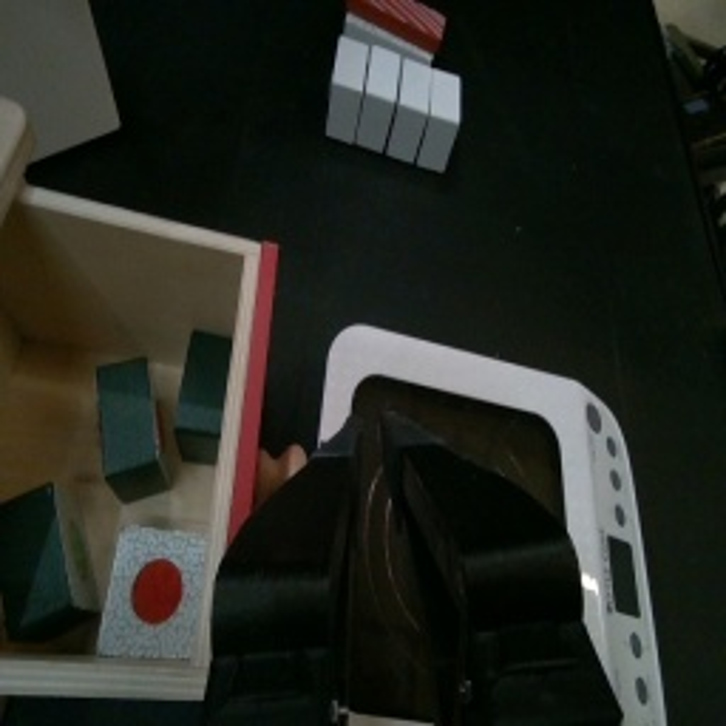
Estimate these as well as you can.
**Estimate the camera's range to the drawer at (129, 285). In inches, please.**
About 7.1 in

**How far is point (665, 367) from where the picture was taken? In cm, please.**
About 32.0 cm

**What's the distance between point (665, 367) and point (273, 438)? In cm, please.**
About 28.0 cm

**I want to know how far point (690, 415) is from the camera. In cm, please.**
About 31.0 cm

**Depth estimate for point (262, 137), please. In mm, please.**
About 310 mm

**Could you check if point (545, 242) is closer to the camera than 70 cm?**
Yes

